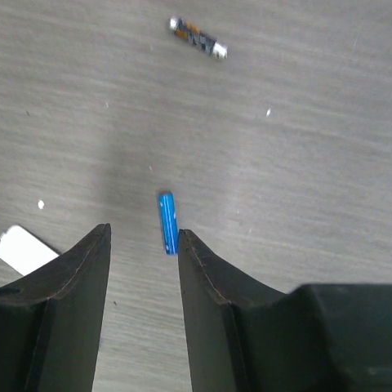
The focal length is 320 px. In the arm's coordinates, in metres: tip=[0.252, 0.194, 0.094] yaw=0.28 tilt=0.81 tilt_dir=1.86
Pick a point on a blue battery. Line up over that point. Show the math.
Blue battery: pixel (167, 222)
Where the gripper would land: (145, 213)
Error right in the image ≈ 0.015 m
Error up in the image ≈ -0.005 m
Image right, in the arm's axes = (cos(yaw), sin(yaw)) = (cos(0.28), sin(0.28)) = (0.961, 0.276)
Image up, in the arm's axes = (-sin(yaw), cos(yaw)) = (-0.276, 0.961)
Move = error right × image right + error up × image up = 0.015 × (0.961, 0.276) + (-0.005) × (-0.276, 0.961) = (0.016, -0.001) m
Target = tip + move = (0.252, 0.194) + (0.016, -0.001) = (0.268, 0.193) m
Length of the move = √(0.016² + (-0.001)²) = 0.016 m
Lined up before moving (within 0.02 m)? 0.016 < 0.02, so yes
